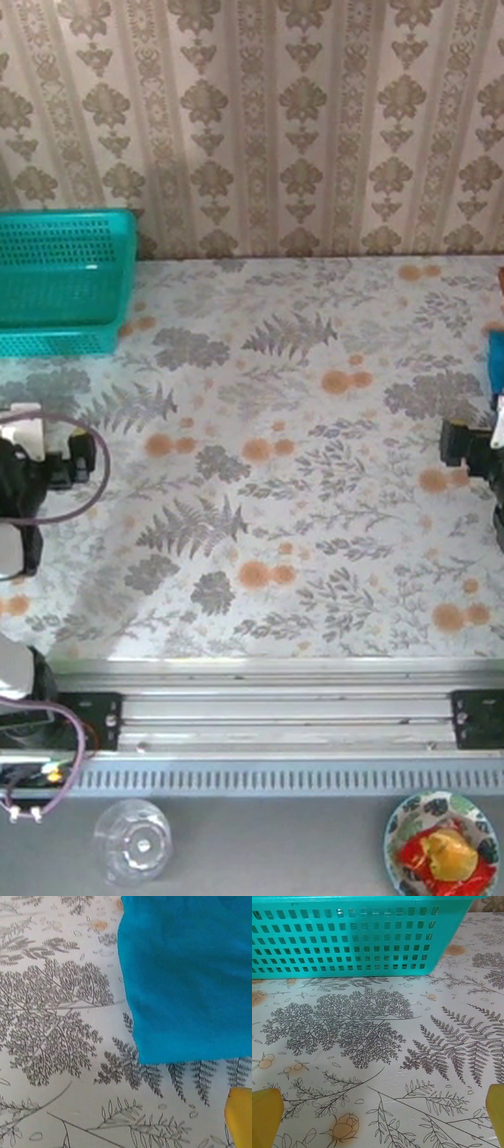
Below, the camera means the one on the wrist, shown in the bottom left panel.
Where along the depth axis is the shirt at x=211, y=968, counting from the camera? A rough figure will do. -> The depth of the shirt at x=211, y=968 is 7 in.
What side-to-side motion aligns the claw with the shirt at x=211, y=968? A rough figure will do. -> Seen from the wrist camera, the shirt at x=211, y=968 is offset from the fingertips by 3 in to the right.
